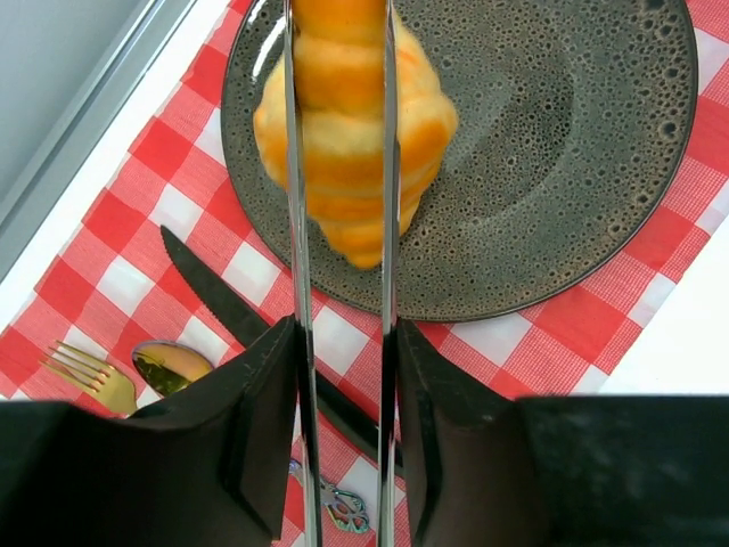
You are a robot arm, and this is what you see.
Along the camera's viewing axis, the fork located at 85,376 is 0.281 meters out.
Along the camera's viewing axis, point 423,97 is 0.171 meters out.
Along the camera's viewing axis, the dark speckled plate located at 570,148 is 0.228 meters out.
